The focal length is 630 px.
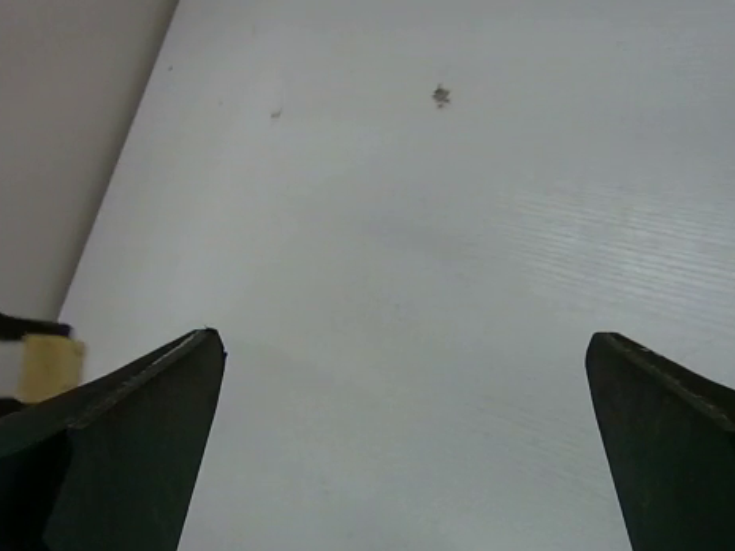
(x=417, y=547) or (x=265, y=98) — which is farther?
(x=265, y=98)

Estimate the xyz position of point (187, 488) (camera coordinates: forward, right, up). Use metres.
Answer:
(0.131, -0.037, -0.044)

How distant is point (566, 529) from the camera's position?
1.142ft

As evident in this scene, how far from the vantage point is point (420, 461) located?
418 millimetres

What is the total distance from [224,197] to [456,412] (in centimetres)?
34.8

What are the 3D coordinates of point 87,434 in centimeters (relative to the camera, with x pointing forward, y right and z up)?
(9.3, -4.0, -2.3)

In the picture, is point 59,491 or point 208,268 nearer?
point 59,491

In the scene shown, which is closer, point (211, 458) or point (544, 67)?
point (544, 67)

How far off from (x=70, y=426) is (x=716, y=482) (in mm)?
91

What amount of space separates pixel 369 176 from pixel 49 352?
0.339m

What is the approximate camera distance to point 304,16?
0.633 m

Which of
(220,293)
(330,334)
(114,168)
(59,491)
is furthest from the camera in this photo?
(114,168)

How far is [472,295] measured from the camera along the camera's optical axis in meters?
0.425

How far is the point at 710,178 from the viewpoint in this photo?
345mm

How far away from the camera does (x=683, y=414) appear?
0.306 feet

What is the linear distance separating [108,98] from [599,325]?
0.688 m

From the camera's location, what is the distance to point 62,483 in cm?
8.6

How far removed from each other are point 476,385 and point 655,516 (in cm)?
30.3

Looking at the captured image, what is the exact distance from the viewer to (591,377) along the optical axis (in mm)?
144

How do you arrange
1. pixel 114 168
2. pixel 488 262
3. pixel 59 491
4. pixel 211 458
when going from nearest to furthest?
1. pixel 59 491
2. pixel 488 262
3. pixel 211 458
4. pixel 114 168

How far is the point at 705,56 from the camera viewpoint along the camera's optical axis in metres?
0.363

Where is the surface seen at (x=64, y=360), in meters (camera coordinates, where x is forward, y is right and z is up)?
(0.216, -0.102, -0.028)

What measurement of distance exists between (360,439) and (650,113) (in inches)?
11.62
